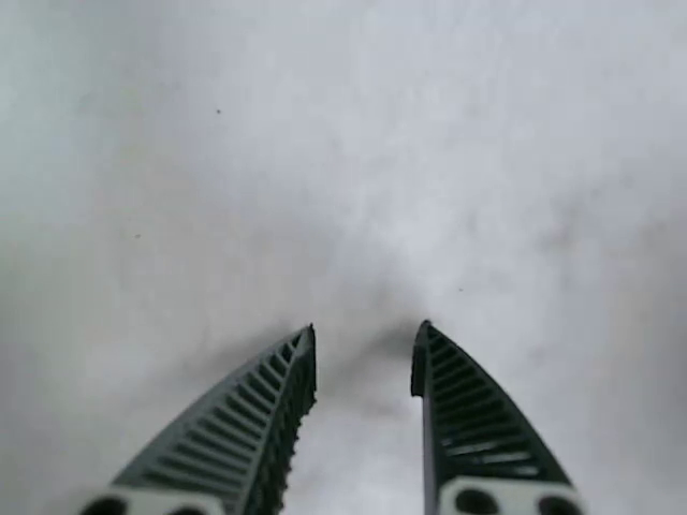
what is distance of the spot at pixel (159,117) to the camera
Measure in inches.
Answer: Approximately 5.2 in.
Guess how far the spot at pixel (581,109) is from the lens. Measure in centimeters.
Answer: Approximately 12.3 cm.
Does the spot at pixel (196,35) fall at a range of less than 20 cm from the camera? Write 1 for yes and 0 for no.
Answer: 1
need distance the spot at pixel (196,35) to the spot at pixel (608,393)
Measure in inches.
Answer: Approximately 5.6 in.
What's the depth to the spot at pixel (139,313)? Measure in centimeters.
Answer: Approximately 13.4 cm.
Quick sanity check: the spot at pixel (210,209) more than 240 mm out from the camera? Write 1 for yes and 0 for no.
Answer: 0
